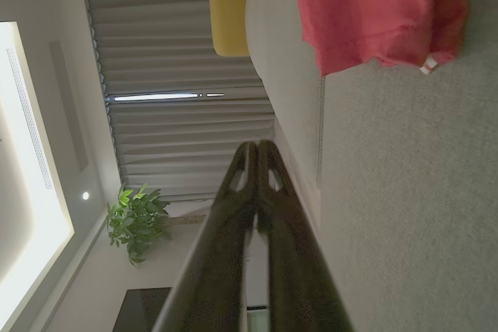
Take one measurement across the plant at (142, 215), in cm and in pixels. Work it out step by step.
Real span ≈ 69.1 cm
Endpoints: (110, 242), (161, 200)
Span in the image = √((161 - 110)² + (242 - 200)²) = 66 px
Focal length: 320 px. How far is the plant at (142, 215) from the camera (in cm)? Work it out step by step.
Depth = focal length × real span / span in the image = 320 × 69.1 / 66 = 335.0 cm
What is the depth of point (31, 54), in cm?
289.1
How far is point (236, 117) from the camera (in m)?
3.942
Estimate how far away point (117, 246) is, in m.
3.494
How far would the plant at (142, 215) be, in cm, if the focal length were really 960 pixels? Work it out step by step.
Depth = focal length × real span / span in the image = 960 × 69.1 / 66 = 1005.1 cm
